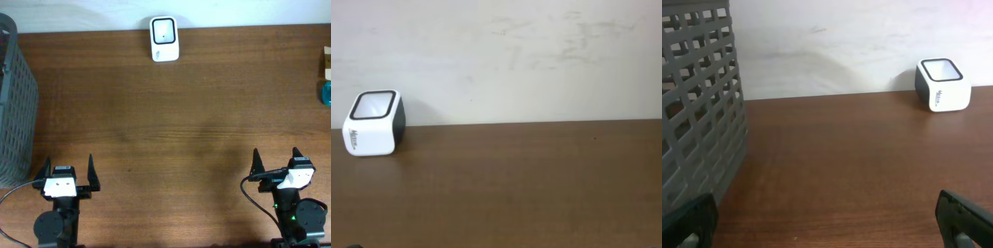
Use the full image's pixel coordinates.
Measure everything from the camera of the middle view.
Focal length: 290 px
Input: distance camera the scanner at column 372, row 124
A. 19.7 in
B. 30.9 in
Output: A.
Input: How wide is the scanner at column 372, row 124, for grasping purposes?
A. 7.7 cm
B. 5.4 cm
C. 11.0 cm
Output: C.
